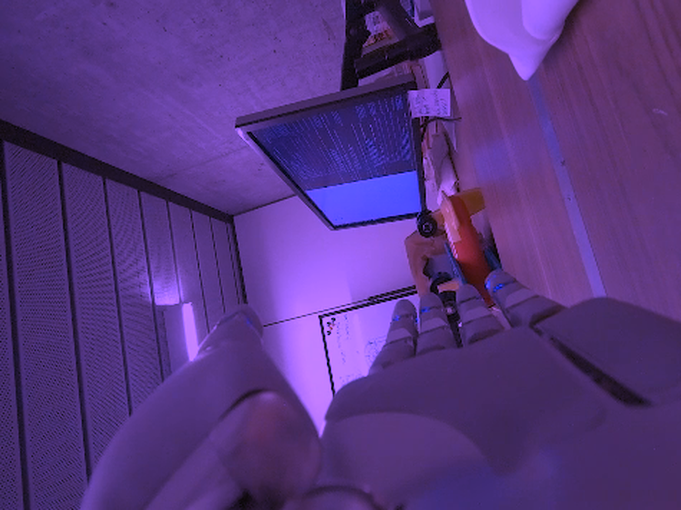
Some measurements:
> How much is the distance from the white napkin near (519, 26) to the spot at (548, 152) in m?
0.10 m
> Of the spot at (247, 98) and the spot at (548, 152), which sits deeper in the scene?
the spot at (247, 98)
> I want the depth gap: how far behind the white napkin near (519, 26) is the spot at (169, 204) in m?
1.85 m
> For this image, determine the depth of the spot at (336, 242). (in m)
2.41 m
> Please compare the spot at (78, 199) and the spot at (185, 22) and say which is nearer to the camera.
the spot at (185, 22)
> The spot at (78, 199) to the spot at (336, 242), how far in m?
1.47 m
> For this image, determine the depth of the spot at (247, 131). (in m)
0.68 m
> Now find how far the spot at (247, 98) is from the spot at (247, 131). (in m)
0.92 m
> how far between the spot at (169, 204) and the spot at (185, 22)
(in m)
1.15 m
